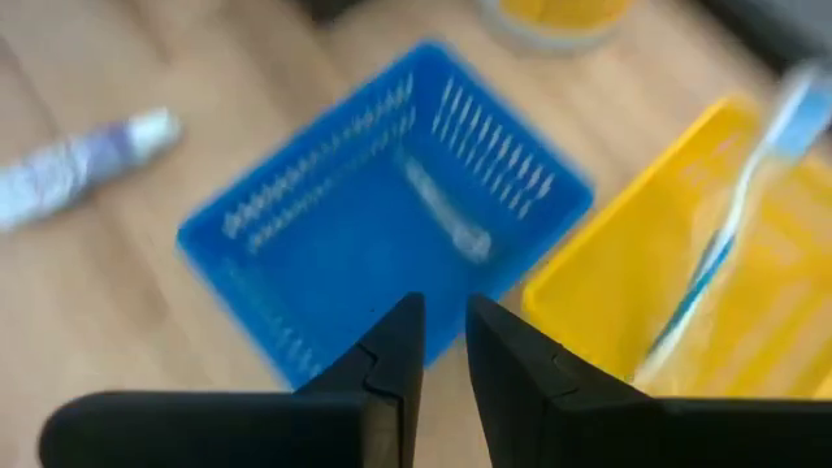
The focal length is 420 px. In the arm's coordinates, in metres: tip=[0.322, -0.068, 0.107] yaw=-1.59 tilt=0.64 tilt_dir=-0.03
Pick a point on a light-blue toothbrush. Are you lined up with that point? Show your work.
Light-blue toothbrush: at (728, 234)
Going straight down, the gripper lands at: (437, 325)
Offset right in the picture ~ 0.136 m
Offset up in the picture ~ 0.043 m
Picture right, in the arm's axes = (cos(yaw), sin(yaw)) = (cos(-1.59), sin(-1.59)) = (-0.019, -1.000)
Picture up, in the arm's axes = (-sin(yaw), cos(yaw)) = (1.000, -0.019)
Move = offset right * picture right + offset up * picture up = 0.136 * (-0.019, -1.000) + 0.043 * (1.000, -0.019) = (0.040, -0.137) m
Goal = tip + move = (0.322, -0.068) + (0.040, -0.137) = (0.362, -0.205) m
Distance to move = sqrt(0.040**2 + (-0.137)**2) = 0.143 m
Lined up (within 0.02 m)? 0.143 >= 0.02, so no
